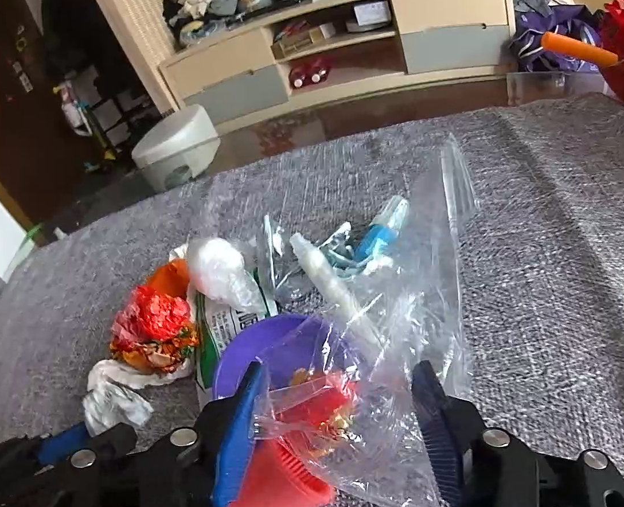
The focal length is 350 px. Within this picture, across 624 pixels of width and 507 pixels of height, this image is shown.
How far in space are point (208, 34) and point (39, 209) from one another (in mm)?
1412

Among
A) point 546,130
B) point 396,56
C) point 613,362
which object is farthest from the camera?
point 396,56

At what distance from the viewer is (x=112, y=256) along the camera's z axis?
36.0 centimetres

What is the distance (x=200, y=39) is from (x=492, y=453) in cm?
174.7

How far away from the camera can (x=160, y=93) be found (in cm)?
136.9

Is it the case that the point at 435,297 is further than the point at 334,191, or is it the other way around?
the point at 334,191

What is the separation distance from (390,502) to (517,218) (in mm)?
195

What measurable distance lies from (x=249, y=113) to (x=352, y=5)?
65.0cm

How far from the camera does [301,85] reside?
145.8 centimetres

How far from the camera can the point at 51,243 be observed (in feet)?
1.606

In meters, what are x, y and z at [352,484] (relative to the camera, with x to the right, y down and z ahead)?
(0.016, 0.101, 0.130)

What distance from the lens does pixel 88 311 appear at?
30.8 centimetres

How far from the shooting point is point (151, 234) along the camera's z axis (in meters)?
0.359

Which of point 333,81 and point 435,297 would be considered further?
point 333,81

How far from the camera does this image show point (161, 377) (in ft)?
0.661

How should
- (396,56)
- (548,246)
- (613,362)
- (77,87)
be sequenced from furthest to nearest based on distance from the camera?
(77,87) → (396,56) → (548,246) → (613,362)

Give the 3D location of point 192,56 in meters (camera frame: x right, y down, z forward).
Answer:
(-0.521, -0.856, 1.295)

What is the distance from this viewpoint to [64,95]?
162.7 centimetres

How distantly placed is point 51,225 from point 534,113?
840 mm

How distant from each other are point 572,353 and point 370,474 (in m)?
0.120

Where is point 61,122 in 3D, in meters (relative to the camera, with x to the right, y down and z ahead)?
(-1.676, -0.910, 1.805)

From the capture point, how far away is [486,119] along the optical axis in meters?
0.307

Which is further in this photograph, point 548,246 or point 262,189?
point 262,189
